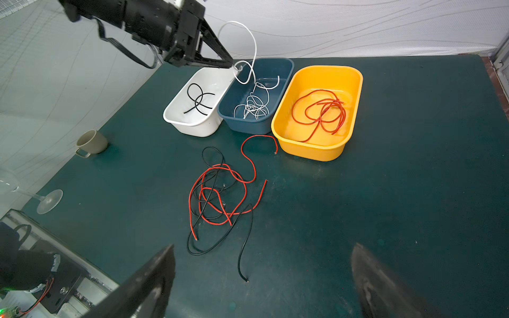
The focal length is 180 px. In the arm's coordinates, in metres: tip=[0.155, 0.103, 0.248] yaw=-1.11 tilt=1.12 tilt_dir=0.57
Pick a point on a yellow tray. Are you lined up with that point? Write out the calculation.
Yellow tray: pixel (316, 153)
Where the gripper would land if lowered vertically: (295, 281)
Gap right in the picture ~ 0.068 m
Gap up in the picture ~ 0.196 m
Picture right, in the arm's axes = (cos(yaw), sin(yaw)) = (cos(-1.11), sin(-1.11)) = (0.445, -0.896)
Picture up, in the arm's axes = (-sin(yaw), cos(yaw)) = (0.896, 0.445)
Move = gap right * picture right + gap up * picture up = 0.068 * (0.445, -0.896) + 0.196 * (0.896, 0.445) = (0.206, 0.026) m
New position = tip + move = (0.155, 0.103) + (0.206, 0.026) = (0.361, 0.129) m
Length of the move = sqrt(0.206**2 + 0.026**2) = 0.208 m
Lined up (within 0.02 m)? 0.208 >= 0.02, so no
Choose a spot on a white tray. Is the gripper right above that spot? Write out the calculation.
White tray: pixel (190, 128)
Where the gripper would land if lowered vertically: (295, 281)
Gap right in the picture ~ -0.236 m
Gap up in the picture ~ 0.318 m
Picture right, in the arm's axes = (cos(yaw), sin(yaw)) = (cos(-1.11), sin(-1.11)) = (0.445, -0.896)
Picture up, in the arm's axes = (-sin(yaw), cos(yaw)) = (0.896, 0.445)
Move = gap right * picture right + gap up * picture up = -0.236 * (0.445, -0.896) + 0.318 * (0.896, 0.445) = (0.180, 0.353) m
New position = tip + move = (0.155, 0.103) + (0.180, 0.353) = (0.335, 0.456) m
Length of the move = sqrt(0.180**2 + 0.353**2) = 0.396 m
Lined up (within 0.02 m)? 0.396 >= 0.02, so no
